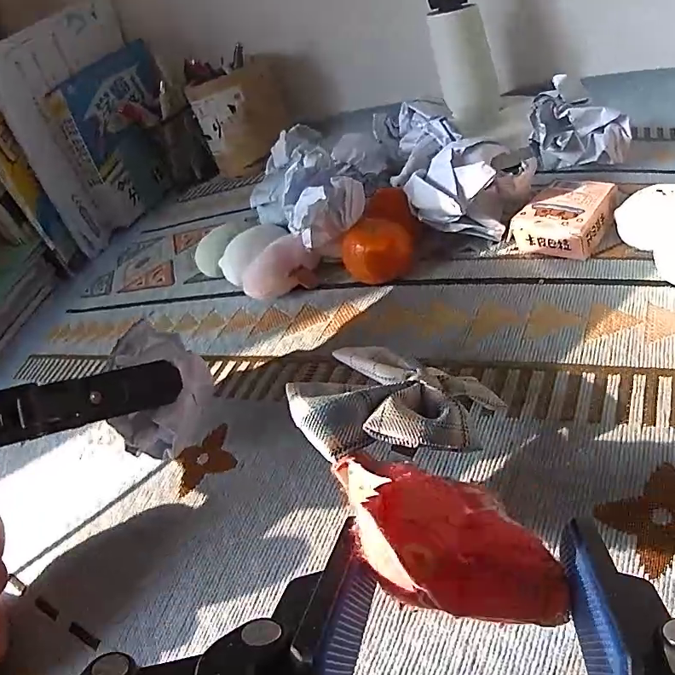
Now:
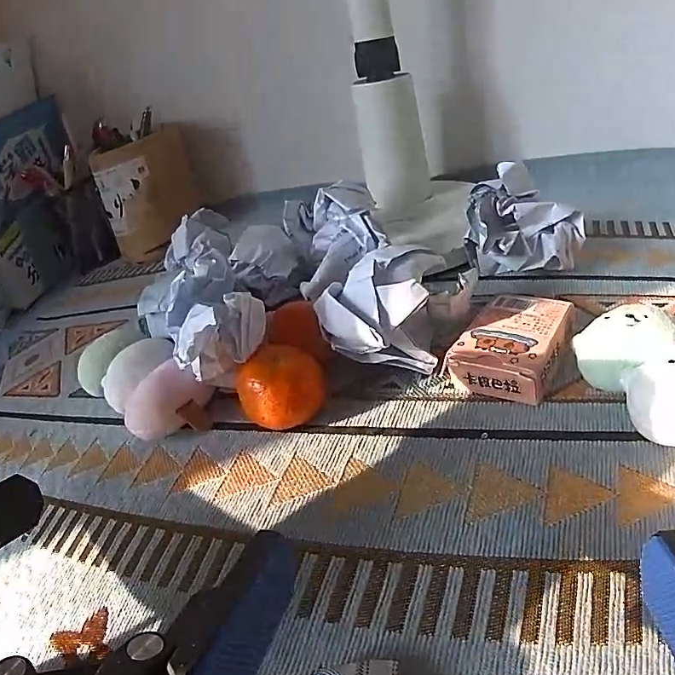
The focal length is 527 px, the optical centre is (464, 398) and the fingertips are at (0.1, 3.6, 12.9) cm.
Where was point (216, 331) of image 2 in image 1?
[326, 204]
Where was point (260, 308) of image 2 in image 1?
[360, 189]
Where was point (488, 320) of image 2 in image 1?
[546, 197]
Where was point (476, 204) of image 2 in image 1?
[537, 110]
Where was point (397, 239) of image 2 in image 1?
[472, 141]
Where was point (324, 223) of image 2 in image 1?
[408, 130]
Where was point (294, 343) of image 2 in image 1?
[388, 217]
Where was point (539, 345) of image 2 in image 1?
[586, 213]
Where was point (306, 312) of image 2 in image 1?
[396, 194]
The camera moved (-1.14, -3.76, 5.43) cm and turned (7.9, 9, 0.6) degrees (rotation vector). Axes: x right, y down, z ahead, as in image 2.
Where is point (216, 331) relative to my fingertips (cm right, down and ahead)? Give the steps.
Same point in image 1: (326, 204)
Lens distortion: too large to triangulate
Depth by eye ≈ 19.6 cm
Right of the camera ≈ -10.0 cm
Down from the camera ≈ -2.7 cm
Offset = (right, down, depth) - fingertips = (-10.0, -2.7, 19.6) - (0.1, 3.6, 12.9) = (-10.1, -6.3, 6.7) cm
Between the fingers? no
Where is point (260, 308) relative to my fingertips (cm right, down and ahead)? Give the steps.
Same point in image 1: (360, 189)
Lens distortion: too large to triangulate
Depth by eye ≈ 21.8 cm
Right of the camera ≈ -9.0 cm
Down from the camera ≈ -4.0 cm
Offset = (right, down, depth) - fingertips = (-9.0, -4.0, 21.8) - (0.1, 3.6, 12.9) = (-9.1, -7.6, 8.9) cm
Between the fingers? no
